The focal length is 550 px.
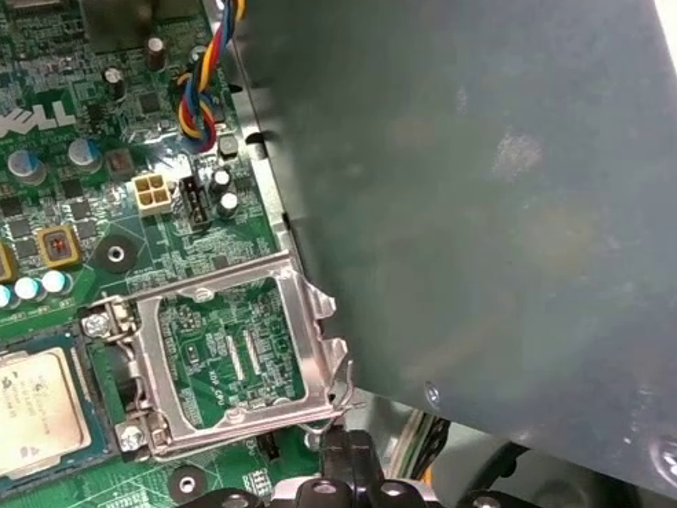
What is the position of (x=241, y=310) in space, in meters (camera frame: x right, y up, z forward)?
(-0.032, -0.019, 0.178)

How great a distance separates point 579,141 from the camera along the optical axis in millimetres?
66

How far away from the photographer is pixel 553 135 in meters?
0.069

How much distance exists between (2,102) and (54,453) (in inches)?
4.16

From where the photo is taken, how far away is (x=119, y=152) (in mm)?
167

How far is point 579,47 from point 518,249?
3.0 cm

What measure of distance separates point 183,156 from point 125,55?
37mm

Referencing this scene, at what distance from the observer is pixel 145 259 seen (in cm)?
17.0

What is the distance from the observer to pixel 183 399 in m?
0.168

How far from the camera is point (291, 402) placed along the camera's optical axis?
178 mm

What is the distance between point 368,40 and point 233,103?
0.089 m

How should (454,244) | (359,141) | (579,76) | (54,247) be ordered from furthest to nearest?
(54,247), (359,141), (454,244), (579,76)

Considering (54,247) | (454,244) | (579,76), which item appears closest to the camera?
(579,76)

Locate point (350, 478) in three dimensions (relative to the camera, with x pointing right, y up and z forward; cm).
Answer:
(0.3, -5.3, 12.5)

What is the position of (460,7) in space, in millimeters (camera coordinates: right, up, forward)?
(17, 35, 79)

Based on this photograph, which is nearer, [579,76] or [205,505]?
[579,76]

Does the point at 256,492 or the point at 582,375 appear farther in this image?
the point at 256,492

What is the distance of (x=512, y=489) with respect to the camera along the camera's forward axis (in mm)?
212

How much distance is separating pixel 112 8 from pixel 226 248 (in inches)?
3.02

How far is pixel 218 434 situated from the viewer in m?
0.169

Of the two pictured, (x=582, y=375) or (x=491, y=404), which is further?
(x=491, y=404)

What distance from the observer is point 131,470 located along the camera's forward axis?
161mm

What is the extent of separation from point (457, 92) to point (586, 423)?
0.052m
